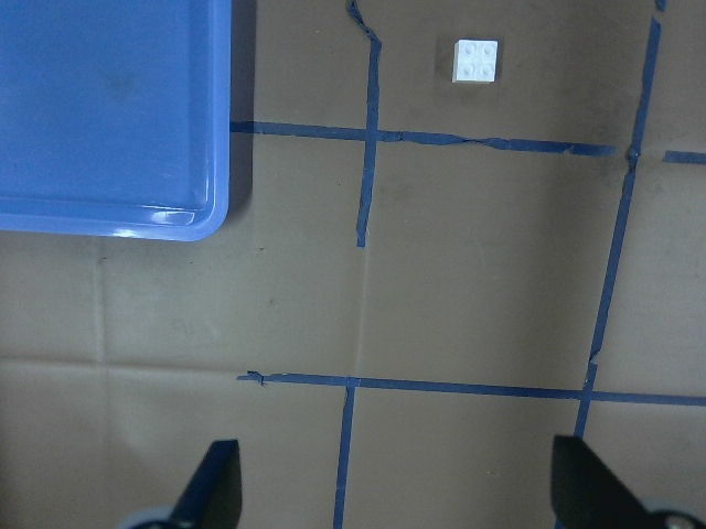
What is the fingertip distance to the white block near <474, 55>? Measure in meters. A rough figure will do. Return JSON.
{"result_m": 0.36}
